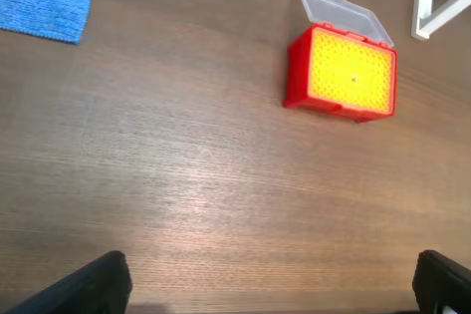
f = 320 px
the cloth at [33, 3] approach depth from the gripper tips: 24.0 centimeters
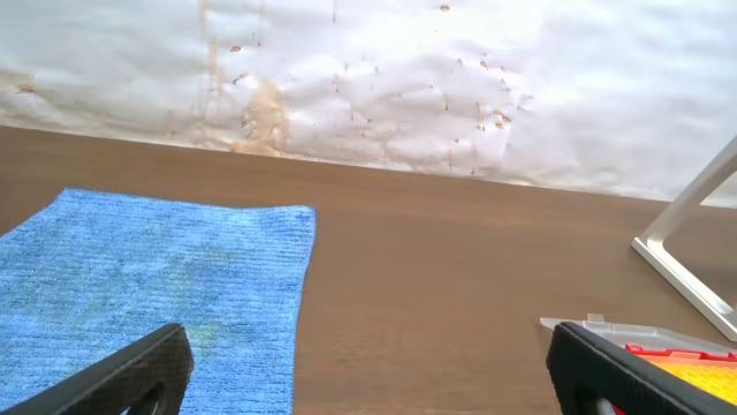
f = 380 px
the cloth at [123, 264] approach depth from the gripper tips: 20.4 centimeters
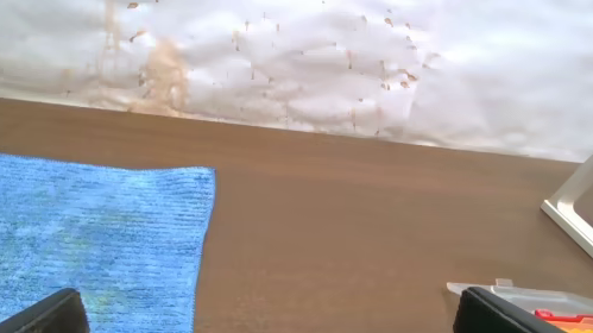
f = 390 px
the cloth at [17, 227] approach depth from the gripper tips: 20.4 centimeters
